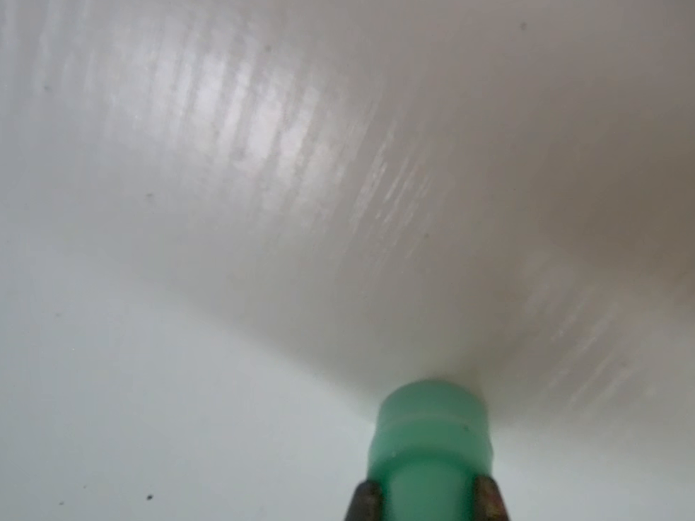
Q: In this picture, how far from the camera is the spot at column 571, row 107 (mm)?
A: 67 mm
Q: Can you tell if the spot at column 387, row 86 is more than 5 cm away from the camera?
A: yes
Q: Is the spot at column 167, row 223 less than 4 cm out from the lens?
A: no
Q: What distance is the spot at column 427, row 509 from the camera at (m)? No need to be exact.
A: 0.08 m
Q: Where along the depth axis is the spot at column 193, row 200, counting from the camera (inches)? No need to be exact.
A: 3 in
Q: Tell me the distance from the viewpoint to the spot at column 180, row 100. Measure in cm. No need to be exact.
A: 8 cm
